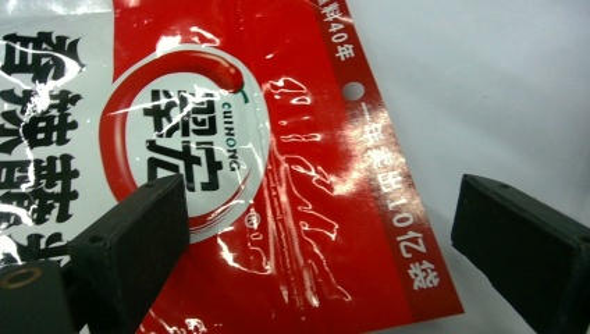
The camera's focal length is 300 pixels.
Operator: Distance of the spot at (x=356, y=208) relative to the spot at (x=461, y=35)?
[a] 5.1 centimetres
[b] 10.3 centimetres
[c] 2.5 centimetres
Robot: b
Operator: Tell me how far into the scene the spot at (x=356, y=208) sits, measured from the camera.
[a] 87.4 centimetres
[b] 20.5 centimetres
[c] 42.4 centimetres
[d] 10.0 centimetres
Robot: d
Operator: How much distance lies between the spot at (x=281, y=248) and the spot at (x=273, y=127), point to point?
[a] 7.5 centimetres
[b] 4.5 centimetres
Robot: b
Operator: Checking: how far is the spot at (x=209, y=188) from my camera right now?
[a] 3.4 centimetres
[b] 10.7 centimetres
[c] 1.9 centimetres
[d] 6.0 centimetres
Robot: b
Operator: distance camera the spot at (x=422, y=181)
[a] 11.4 centimetres
[b] 21.3 centimetres
Robot: a
Operator: I want to know how far the spot at (x=461, y=35) is from the camera.
[a] 7.6 centimetres
[b] 26.0 centimetres
[c] 14.1 centimetres
[d] 47.9 centimetres
Robot: c
Operator: i need the depth for the spot at (x=281, y=248)
[a] 4.6 centimetres
[b] 9.8 centimetres
Robot: b
